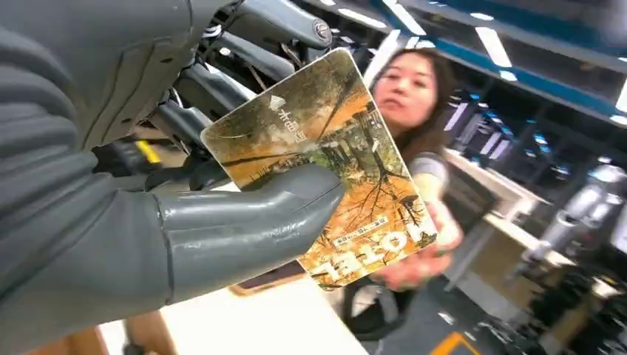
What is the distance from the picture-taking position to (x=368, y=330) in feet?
2.823

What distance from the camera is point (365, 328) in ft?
2.833

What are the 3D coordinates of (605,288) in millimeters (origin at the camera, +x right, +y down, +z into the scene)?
(1082, 412, 1185)

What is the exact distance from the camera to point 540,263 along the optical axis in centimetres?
137.3

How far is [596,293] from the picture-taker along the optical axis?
119.6 centimetres

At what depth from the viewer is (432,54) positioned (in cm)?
68.2

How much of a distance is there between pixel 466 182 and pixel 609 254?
2.847 feet

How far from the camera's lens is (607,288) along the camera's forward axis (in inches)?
46.46

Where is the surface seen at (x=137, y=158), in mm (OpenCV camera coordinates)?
(-271, -31, 471)

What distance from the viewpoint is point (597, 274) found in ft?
4.011

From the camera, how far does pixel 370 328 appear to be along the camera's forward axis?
0.859 metres

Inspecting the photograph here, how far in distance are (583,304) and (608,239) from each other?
0.273 meters

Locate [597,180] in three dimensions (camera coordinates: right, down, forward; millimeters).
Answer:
(1097, 3, 1232)

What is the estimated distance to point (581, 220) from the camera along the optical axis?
1258 millimetres
